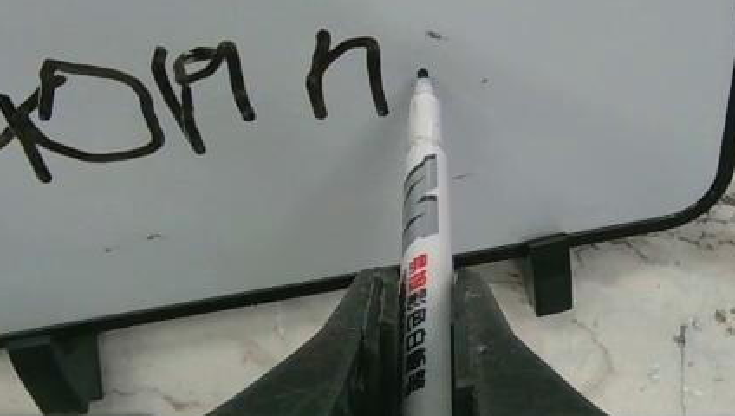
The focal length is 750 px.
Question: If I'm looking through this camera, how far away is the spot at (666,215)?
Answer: 23.7 cm

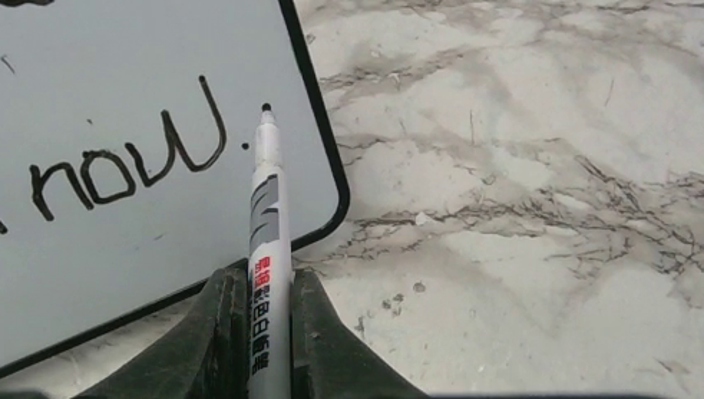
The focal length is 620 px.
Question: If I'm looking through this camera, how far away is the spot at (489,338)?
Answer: 30.7 cm

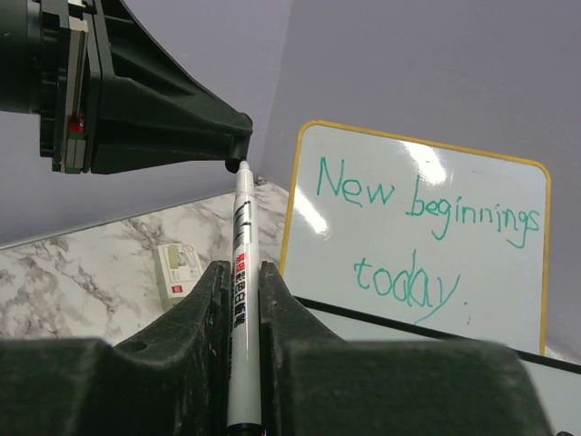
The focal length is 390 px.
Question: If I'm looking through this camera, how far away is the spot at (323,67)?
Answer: 76.7 cm

